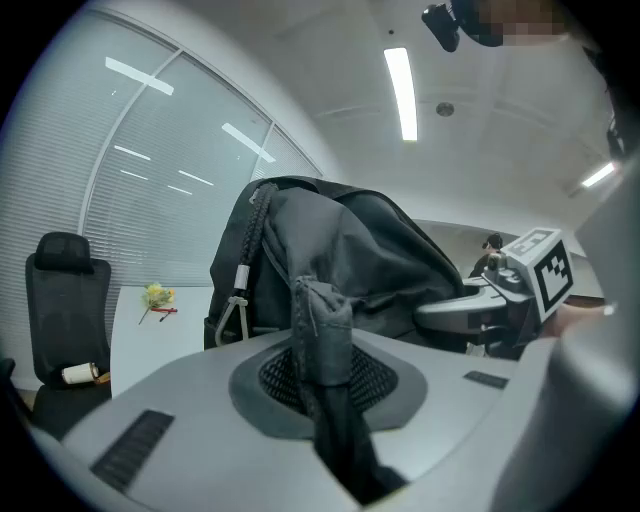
- Estimate the distance between the camera and pixel (207, 264).
- 99 centimeters
- Between pixel (258, 172) and pixel (212, 207), which is further from where the shot was taken?
- pixel (258, 172)
- Estimate how far from the lens pixel (348, 152) is.
- 276 centimeters
- From this vantage point, how far off is pixel (407, 196)?
- 251 centimeters
- Which one is more in the foreground, pixel (262, 160) or pixel (425, 320)?
- pixel (425, 320)
- How far is pixel (262, 160) located from pixel (425, 320)?
- 160 centimeters
